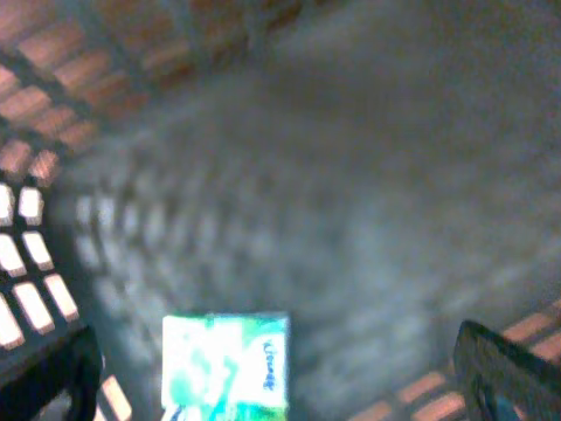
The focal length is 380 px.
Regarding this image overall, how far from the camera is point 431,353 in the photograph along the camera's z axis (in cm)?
24.2

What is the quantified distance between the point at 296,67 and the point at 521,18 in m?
0.151

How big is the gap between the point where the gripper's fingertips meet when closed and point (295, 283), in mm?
153

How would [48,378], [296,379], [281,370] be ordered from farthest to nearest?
[296,379] > [281,370] > [48,378]

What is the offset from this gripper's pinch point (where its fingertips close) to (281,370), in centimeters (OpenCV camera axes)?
(0.1, 5.7, 12.1)

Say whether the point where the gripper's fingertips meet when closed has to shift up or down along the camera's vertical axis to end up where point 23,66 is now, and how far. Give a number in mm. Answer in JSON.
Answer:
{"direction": "up", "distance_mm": 95}

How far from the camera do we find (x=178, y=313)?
249 mm

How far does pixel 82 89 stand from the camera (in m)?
0.192

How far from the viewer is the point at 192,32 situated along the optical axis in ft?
0.640

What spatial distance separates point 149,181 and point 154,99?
0.053 metres

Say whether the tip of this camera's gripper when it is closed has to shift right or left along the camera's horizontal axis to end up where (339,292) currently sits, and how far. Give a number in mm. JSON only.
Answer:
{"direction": "right", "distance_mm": 39}

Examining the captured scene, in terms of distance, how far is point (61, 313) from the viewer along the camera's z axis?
0.216 metres

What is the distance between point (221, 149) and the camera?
250 millimetres

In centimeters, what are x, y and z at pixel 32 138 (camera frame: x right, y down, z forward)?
(-13.4, -3.9, 20.4)

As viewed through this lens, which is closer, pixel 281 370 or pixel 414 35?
pixel 281 370

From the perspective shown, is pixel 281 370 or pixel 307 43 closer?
pixel 281 370

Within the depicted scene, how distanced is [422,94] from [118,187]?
0.210m

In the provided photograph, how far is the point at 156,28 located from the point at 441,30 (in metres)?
0.181

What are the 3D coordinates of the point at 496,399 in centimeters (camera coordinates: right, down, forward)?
(4.8, 4.2, 8.3)

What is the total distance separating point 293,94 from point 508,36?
0.480 feet

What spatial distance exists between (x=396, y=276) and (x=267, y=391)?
0.107m

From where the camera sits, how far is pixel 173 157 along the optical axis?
0.821 feet

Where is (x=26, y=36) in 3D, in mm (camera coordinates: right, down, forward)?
(-100, -68, 148)

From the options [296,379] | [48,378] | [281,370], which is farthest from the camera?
[296,379]

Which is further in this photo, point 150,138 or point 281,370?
point 150,138

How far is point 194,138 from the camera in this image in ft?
0.820

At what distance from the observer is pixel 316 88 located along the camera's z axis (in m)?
0.249
